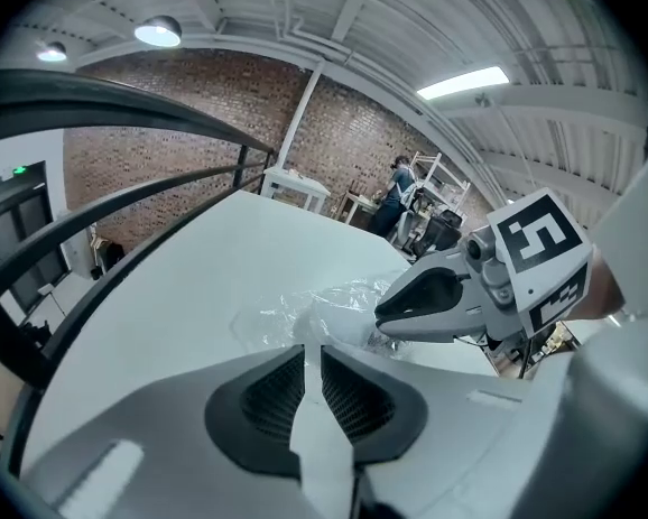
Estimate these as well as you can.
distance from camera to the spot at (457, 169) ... 271.9 cm
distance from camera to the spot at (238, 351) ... 12.7 cm
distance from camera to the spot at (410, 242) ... 275.9 cm
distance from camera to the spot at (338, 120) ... 214.9 cm
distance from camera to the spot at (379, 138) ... 234.7 cm
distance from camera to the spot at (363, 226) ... 296.3 cm
